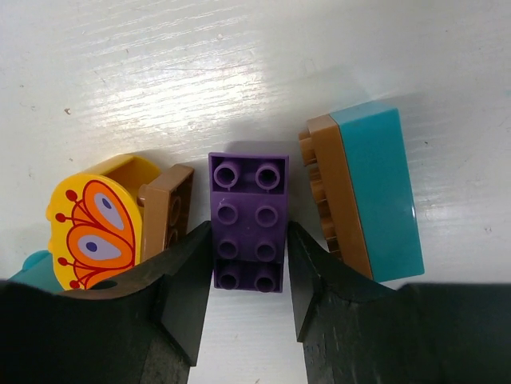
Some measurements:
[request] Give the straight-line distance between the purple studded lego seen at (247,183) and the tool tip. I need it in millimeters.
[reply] 33
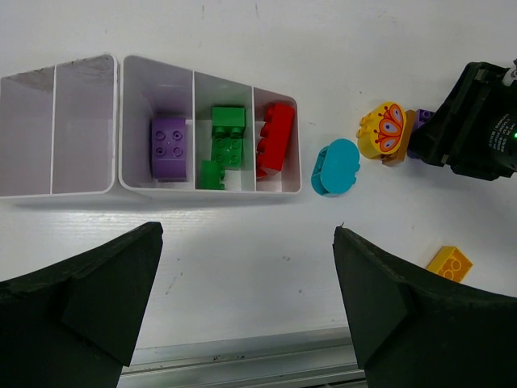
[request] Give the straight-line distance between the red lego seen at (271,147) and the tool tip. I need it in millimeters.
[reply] 161
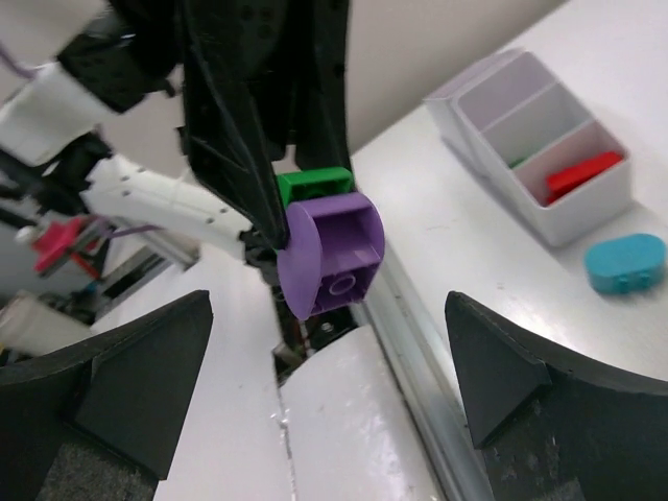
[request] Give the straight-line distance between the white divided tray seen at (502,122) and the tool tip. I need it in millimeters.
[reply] 354
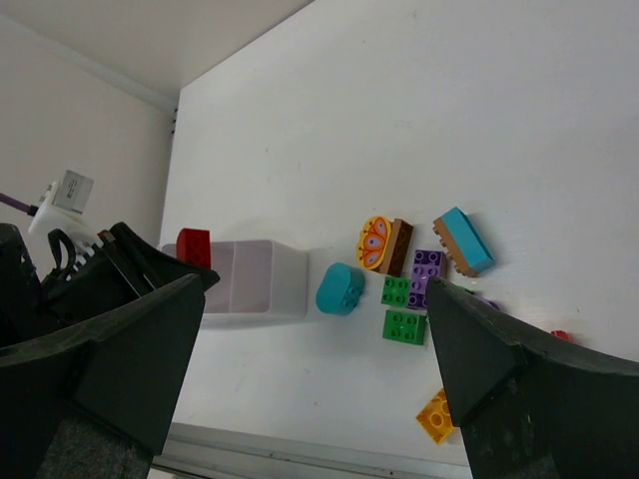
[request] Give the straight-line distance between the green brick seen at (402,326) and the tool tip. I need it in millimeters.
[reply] 288
